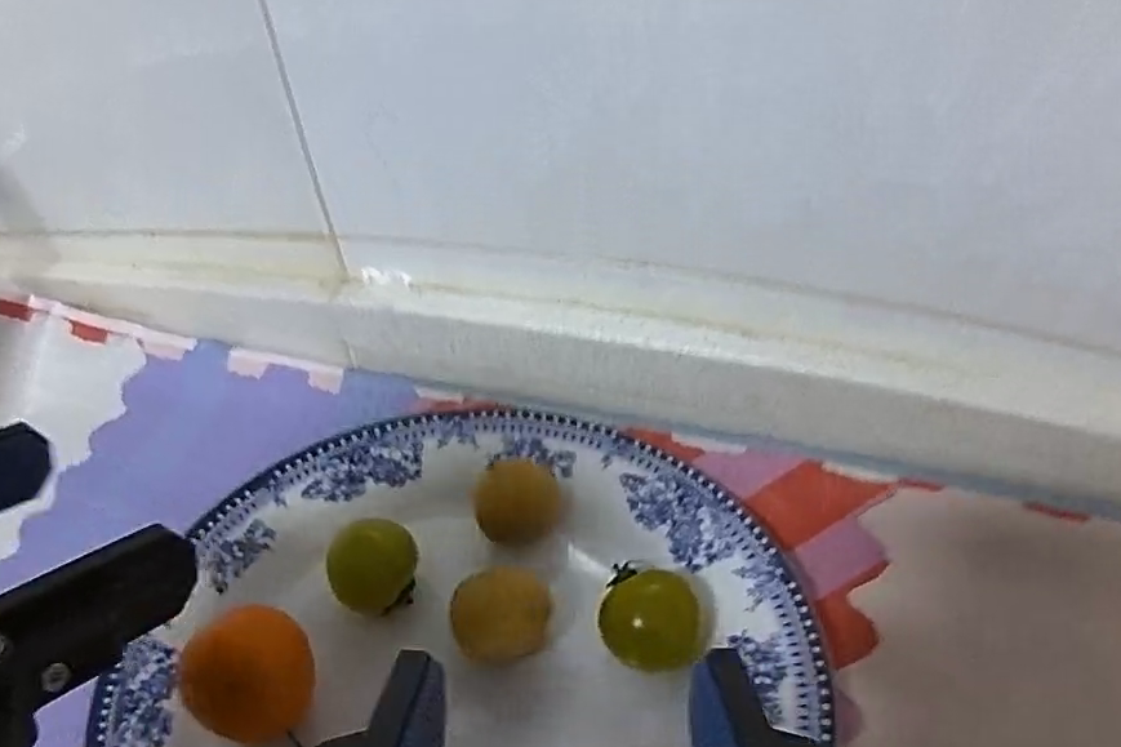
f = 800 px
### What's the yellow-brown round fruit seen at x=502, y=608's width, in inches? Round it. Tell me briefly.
1 inch or so.

